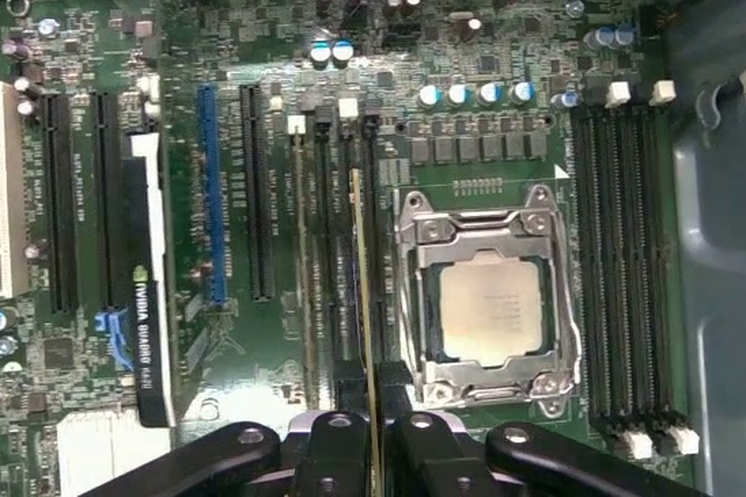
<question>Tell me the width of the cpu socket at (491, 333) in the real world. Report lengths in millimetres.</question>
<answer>Just about 77 millimetres.</answer>
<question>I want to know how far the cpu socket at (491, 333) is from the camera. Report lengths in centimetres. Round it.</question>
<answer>The camera is 23 centimetres from the cpu socket at (491, 333).</answer>
